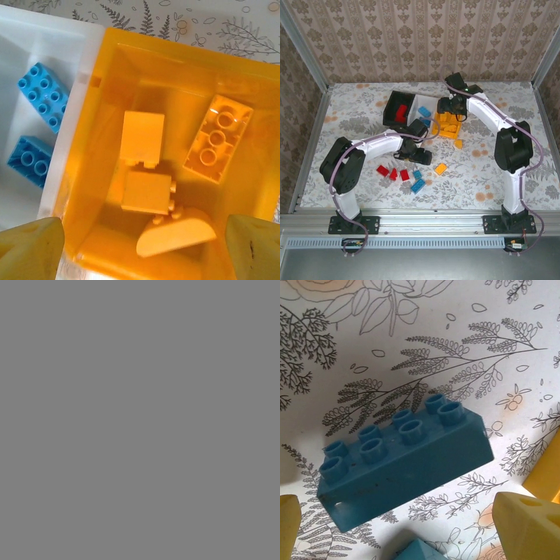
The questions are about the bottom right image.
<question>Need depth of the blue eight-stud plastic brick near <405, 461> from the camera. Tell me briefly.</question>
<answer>7.8 centimeters, roughly.</answer>
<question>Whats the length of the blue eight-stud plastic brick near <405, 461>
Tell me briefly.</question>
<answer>around 6.3 centimeters</answer>
